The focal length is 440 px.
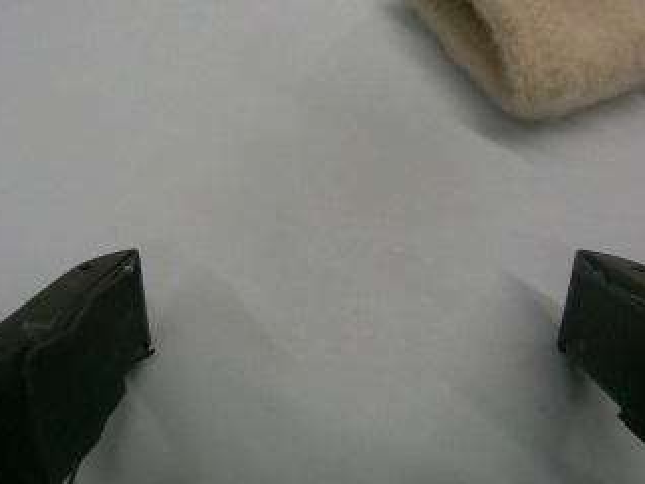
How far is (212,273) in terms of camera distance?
0.11 meters

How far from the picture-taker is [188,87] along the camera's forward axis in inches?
5.30

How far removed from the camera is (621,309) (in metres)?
0.07

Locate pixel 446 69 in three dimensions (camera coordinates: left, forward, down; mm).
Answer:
(-39, 139, -55)

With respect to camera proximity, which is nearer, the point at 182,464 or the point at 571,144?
the point at 182,464

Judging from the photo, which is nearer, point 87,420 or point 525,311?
point 87,420

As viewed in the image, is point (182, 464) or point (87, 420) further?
point (182, 464)

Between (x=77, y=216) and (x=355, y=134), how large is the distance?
0.262 ft

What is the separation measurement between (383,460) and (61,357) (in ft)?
0.22

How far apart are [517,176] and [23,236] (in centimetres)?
13.3

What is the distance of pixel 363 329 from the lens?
0.10m

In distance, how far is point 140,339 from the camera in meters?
0.09

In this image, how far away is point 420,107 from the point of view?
0.435 feet

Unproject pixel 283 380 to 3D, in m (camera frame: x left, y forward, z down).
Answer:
(0.009, 0.098, 0.031)

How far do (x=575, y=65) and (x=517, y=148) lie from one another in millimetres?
25

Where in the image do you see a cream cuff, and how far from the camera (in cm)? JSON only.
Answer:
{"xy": [585, 51], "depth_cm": 11.3}

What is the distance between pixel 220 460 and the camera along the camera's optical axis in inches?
3.60

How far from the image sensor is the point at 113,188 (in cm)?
11.9
